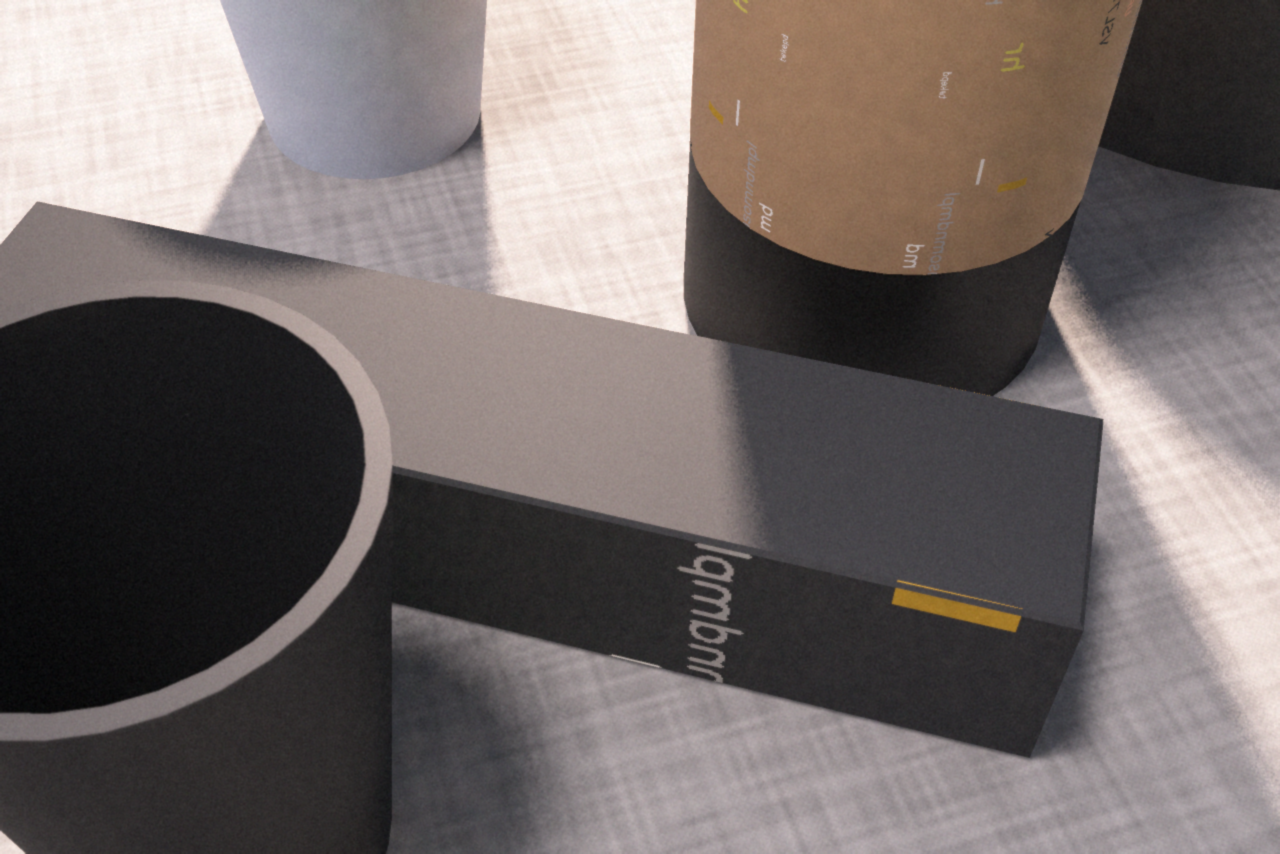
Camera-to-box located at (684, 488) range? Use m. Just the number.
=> 0.229
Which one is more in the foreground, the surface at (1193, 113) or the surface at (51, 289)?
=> surface at (51, 289)
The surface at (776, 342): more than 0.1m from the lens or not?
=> yes
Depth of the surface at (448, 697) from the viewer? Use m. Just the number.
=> 0.249
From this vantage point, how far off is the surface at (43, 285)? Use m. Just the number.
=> 0.257
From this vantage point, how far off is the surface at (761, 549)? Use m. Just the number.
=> 0.222
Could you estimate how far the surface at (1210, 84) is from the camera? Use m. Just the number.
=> 0.324
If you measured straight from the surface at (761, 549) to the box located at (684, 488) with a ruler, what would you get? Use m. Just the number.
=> 0.016
